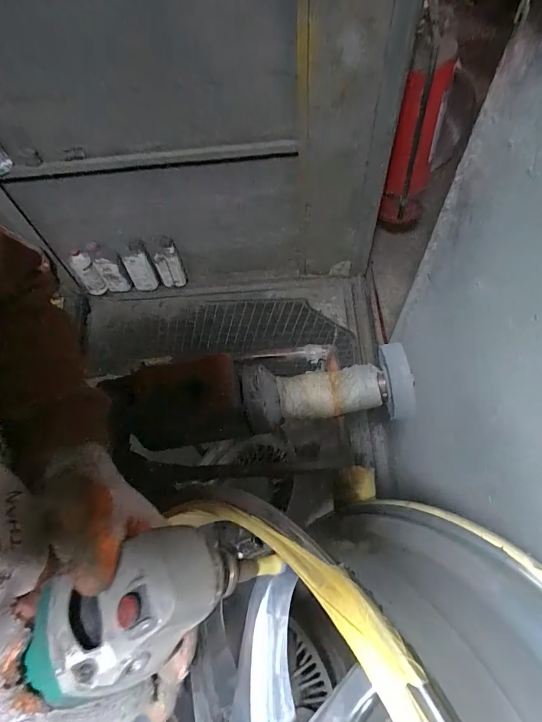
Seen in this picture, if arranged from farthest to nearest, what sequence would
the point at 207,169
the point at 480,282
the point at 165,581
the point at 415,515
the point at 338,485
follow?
1. the point at 207,169
2. the point at 480,282
3. the point at 338,485
4. the point at 415,515
5. the point at 165,581

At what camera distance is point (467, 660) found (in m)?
0.29

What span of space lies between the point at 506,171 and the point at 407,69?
748mm

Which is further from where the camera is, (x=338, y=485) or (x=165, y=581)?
(x=338, y=485)

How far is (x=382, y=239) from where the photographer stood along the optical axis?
1.53 m

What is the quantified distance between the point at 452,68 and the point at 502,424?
980mm

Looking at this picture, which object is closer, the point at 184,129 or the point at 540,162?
the point at 540,162

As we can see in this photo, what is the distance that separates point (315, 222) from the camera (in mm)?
1459

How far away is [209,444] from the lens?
0.54 m

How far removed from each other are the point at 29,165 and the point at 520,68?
3.888 ft

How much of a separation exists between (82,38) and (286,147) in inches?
22.41

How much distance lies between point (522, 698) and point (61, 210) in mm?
1441

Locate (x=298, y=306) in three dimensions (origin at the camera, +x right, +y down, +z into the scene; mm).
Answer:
(108, -217, 1519)

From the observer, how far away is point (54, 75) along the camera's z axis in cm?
101.0

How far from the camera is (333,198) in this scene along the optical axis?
1374 mm

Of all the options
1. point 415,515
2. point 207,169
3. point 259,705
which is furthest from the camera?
point 207,169

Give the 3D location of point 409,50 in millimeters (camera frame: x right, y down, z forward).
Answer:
(374, -839, 1030)

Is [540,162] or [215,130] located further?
[215,130]

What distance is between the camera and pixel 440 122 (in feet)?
3.77

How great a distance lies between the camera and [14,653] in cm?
21.7

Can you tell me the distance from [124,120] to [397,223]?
992 millimetres

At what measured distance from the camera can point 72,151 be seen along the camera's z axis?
1.08 metres

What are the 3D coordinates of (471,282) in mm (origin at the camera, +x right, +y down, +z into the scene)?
(331, -129, 630)
